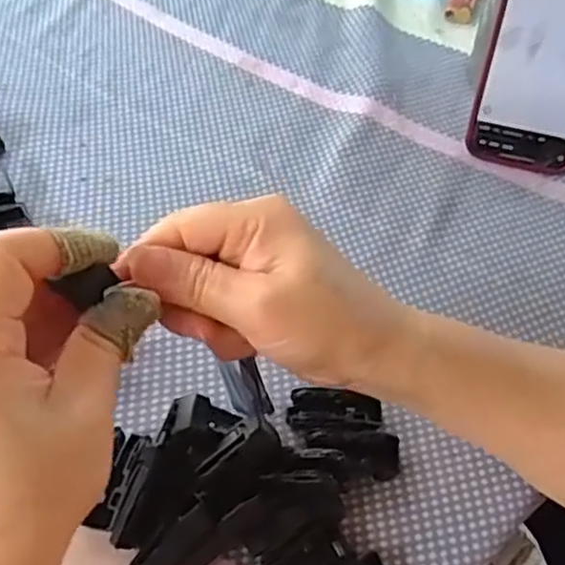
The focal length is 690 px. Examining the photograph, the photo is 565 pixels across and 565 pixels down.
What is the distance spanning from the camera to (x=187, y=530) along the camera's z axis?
289 millimetres

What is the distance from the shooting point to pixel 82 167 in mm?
459

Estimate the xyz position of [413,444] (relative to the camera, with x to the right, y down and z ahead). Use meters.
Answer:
(0.068, 0.083, 0.347)

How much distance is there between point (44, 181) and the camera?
0.45m

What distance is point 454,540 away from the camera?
318 mm

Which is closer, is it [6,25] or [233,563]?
[233,563]

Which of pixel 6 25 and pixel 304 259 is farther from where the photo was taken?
pixel 6 25

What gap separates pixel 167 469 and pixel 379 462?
0.10 metres

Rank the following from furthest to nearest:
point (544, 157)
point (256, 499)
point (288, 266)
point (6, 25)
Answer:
point (6, 25), point (544, 157), point (256, 499), point (288, 266)

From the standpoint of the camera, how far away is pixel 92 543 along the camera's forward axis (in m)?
0.31

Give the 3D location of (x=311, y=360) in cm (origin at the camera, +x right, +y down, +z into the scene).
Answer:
(1.1, 2.9, 25.5)

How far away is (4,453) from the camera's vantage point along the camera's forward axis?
0.21 metres

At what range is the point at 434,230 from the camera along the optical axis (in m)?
0.43

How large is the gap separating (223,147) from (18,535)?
0.32 meters

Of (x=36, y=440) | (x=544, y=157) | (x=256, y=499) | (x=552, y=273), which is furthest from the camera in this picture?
(x=544, y=157)

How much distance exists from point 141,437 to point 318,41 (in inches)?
14.19

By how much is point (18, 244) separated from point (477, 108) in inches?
13.55

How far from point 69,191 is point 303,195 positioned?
147 mm

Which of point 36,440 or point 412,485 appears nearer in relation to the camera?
point 36,440

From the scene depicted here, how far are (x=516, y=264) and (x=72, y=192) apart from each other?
28.2 centimetres

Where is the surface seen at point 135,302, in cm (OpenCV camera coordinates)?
(-5.2, 0.7, 24.8)

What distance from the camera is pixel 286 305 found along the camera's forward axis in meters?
0.25

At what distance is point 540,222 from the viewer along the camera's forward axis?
0.44 meters
